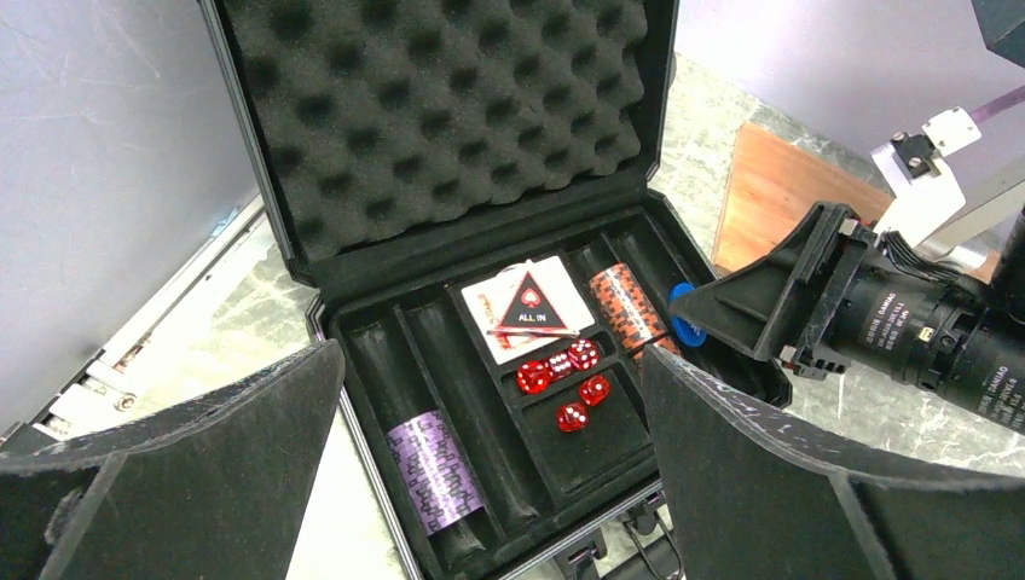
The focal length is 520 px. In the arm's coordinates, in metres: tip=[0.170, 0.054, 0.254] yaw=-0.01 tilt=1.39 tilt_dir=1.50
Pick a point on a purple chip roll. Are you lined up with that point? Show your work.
Purple chip roll: pixel (435, 474)
Spot straight below the gripper: (410, 470)
Offset right in the image ≈ 0.015 m
Offset up in the image ≈ -0.002 m
Image right, in the arm's axes = (cos(yaw), sin(yaw)) = (cos(-0.01), sin(-0.01)) = (1.000, -0.010)
Image up, in the arm's axes = (-sin(yaw), cos(yaw)) = (0.010, 1.000)
Move = offset right × image right + offset up × image up = 0.015 × (1.000, -0.010) + (-0.002) × (0.010, 1.000) = (0.015, -0.002) m
Goal = tip + move = (0.170, 0.054) + (0.015, -0.002) = (0.185, 0.052) m
Length of the move = √(0.015² + (-0.002)²) = 0.015 m
Lined up (within 0.02 m)? 0.015 < 0.02, so yes
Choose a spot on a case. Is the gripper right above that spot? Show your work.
Case: pixel (450, 120)
Spot straight below the gripper: (410, 470)
Offset right in the image ≈ -0.003 m
Offset up in the image ≈ 0.221 m
Image right, in the arm's axes = (cos(yaw), sin(yaw)) = (cos(-0.01), sin(-0.01)) = (1.000, -0.010)
Image up, in the arm's axes = (-sin(yaw), cos(yaw)) = (0.010, 1.000)
Move = offset right × image right + offset up × image up = -0.003 × (1.000, -0.010) + 0.221 × (0.010, 1.000) = (-0.001, 0.221) m
Goal = tip + move = (0.170, 0.054) + (-0.001, 0.221) = (0.169, 0.275) m
Length of the move = √((-0.001)² + 0.221²) = 0.221 m
Lined up (within 0.02 m)? 0.221 ≥ 0.02, so no
